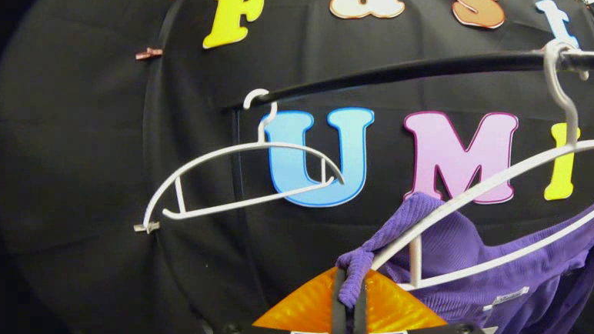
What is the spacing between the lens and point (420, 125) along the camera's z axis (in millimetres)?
563

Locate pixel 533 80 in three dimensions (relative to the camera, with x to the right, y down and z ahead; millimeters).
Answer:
(713, -302, 445)

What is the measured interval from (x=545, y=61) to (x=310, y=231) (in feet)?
2.302

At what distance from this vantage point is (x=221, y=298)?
86.8 cm

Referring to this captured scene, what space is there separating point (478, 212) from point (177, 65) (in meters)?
1.159

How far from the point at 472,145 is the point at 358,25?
0.520 metres

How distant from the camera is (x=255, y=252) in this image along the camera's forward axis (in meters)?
0.775

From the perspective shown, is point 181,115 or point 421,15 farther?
point 181,115

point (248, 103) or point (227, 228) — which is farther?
point (227, 228)

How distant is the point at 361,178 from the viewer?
640 millimetres

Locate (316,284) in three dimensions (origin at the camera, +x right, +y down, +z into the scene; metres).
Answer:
(0.007, 0.070, 0.115)

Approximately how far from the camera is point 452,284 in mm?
158

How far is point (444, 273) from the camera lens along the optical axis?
0.503 ft

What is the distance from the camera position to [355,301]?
9.3 centimetres

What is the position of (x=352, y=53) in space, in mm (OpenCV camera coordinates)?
(145, -369, 622)

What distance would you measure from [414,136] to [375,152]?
11.6 cm

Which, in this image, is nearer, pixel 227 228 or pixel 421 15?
pixel 421 15

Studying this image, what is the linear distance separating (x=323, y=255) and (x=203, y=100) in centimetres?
68.3

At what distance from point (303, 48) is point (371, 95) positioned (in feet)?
0.874

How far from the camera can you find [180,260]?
875 mm

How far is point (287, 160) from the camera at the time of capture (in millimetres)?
697
